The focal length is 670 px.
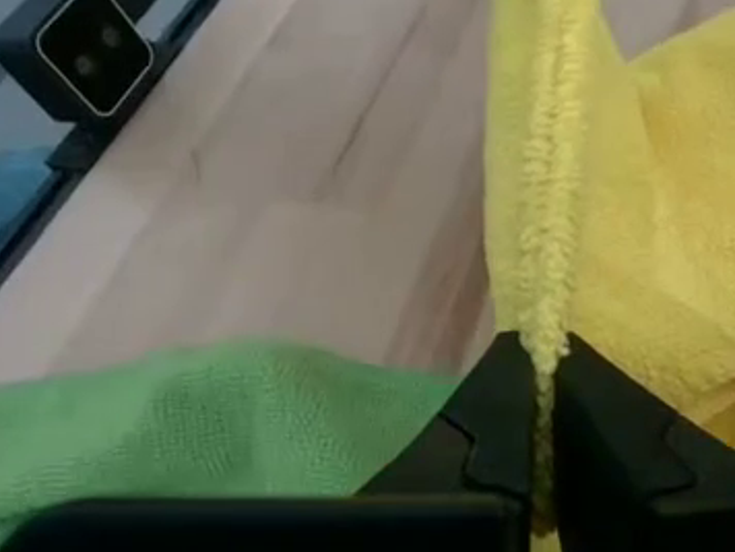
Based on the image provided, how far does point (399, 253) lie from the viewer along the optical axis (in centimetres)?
18.7

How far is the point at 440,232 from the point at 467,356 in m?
0.039

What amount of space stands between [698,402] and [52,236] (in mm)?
199

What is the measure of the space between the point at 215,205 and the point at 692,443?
17.5cm

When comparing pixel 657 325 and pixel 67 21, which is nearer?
pixel 657 325

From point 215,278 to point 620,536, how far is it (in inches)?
6.18

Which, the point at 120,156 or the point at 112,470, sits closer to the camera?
the point at 112,470

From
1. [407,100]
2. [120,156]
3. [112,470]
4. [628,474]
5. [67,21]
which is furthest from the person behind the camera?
[67,21]

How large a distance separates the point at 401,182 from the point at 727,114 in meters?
0.100

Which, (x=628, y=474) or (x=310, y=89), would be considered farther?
(x=310, y=89)

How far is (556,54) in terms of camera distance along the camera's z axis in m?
0.130

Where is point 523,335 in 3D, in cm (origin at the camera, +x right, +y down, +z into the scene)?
(2.4, 0.9, 9.9)

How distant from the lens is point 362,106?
218 mm

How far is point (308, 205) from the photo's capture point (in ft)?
0.672

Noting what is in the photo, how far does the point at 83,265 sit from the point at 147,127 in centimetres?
5.4

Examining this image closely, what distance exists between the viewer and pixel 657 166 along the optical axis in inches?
7.24

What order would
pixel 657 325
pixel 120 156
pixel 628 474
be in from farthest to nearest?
pixel 120 156 > pixel 657 325 > pixel 628 474

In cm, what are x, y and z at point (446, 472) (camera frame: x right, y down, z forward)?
(0.7, 1.8, 6.2)

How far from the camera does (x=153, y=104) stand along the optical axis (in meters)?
0.245

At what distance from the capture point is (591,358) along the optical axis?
8.9 centimetres

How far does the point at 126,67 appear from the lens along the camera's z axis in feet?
0.856

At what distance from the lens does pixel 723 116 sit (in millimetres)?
185

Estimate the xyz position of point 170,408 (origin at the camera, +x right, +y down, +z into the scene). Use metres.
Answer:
(-0.048, 0.032, 0.175)
